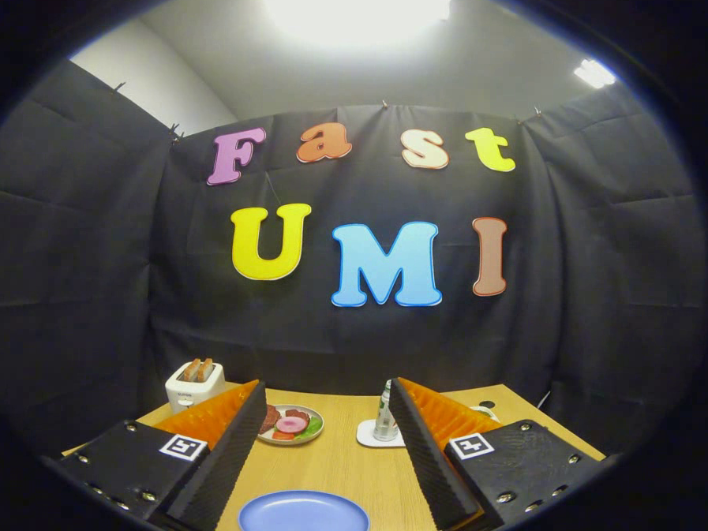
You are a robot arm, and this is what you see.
Prompt: Determine whether the spot at pixel 142,226 is positioned farther from the camera than the white coaster at 366,437. Answer yes or no.
Response: Yes

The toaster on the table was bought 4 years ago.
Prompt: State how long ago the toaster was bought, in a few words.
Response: 4 years ago

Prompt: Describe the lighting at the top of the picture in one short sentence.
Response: A ceiling light at the top is so bright that it looks washed out.

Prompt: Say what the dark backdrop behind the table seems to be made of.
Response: The dark backdrop seems to be made of fabric.

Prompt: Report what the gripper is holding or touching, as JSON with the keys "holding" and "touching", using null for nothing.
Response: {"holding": null, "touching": null}

